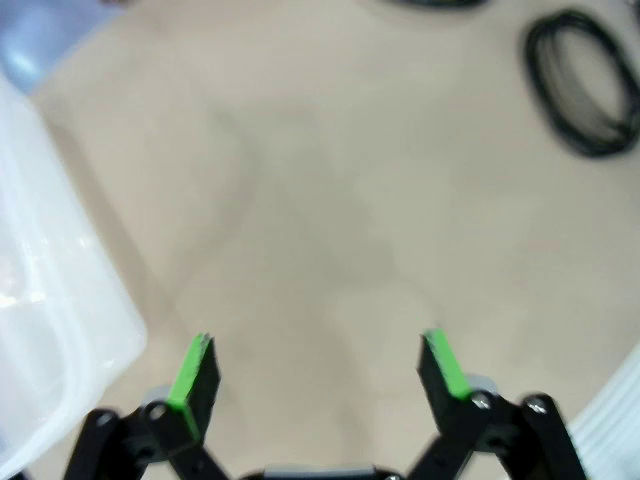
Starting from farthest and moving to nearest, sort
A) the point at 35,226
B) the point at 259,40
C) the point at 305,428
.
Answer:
1. the point at 259,40
2. the point at 305,428
3. the point at 35,226

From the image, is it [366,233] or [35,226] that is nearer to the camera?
[35,226]

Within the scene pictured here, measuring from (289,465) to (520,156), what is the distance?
1.016ft

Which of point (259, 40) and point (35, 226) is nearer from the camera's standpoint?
point (35, 226)

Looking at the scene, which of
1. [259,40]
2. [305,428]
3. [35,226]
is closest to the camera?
[35,226]

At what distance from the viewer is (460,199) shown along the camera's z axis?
0.257 meters

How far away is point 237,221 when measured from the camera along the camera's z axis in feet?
0.865

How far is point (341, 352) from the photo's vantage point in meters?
0.255

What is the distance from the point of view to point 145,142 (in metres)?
0.273

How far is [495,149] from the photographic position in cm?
25.8

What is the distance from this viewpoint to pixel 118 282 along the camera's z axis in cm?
26.3

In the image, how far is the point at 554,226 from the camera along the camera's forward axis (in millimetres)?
252

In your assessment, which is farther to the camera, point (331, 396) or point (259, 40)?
point (259, 40)

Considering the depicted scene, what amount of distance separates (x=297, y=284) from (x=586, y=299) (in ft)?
0.804

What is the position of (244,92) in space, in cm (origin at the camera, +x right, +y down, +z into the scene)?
(-6.0, -12.5, 27.1)

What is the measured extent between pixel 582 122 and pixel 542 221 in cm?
11.1

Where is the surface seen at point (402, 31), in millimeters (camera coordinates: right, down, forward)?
(72, -185, 268)

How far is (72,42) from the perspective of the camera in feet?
0.947

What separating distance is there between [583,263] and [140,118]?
400mm

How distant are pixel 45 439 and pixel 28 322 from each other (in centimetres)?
15.9

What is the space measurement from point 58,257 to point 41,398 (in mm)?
188

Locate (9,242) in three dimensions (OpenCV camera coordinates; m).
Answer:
(-0.304, -0.004, 0.263)

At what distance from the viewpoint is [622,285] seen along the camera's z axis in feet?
0.808
